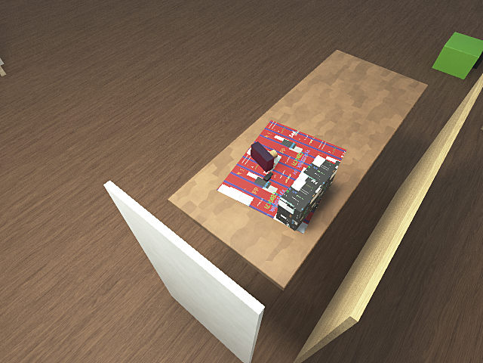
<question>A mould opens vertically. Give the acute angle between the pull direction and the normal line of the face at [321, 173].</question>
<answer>0°</answer>
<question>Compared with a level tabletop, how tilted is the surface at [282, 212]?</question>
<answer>90°</answer>
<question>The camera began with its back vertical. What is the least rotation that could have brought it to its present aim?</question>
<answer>54°</answer>
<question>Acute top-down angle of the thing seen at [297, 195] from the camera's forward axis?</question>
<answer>39°</answer>
